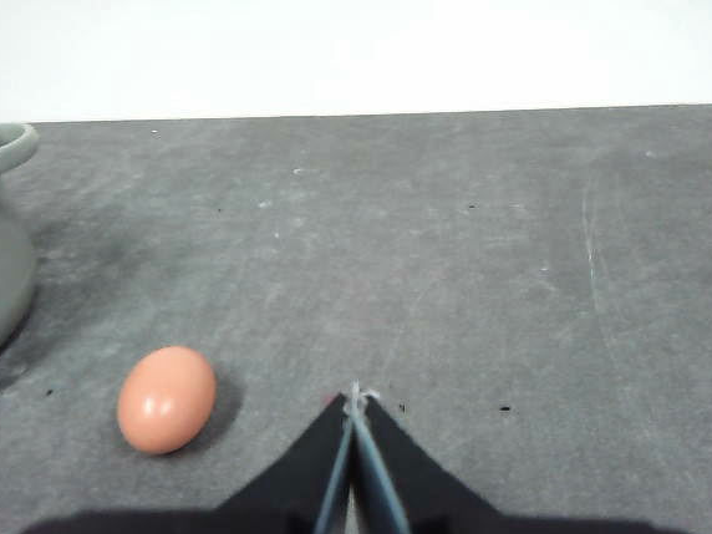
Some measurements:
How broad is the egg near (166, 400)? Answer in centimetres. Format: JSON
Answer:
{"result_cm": 5.3}
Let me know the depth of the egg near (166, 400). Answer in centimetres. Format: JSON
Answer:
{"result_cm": 25.9}
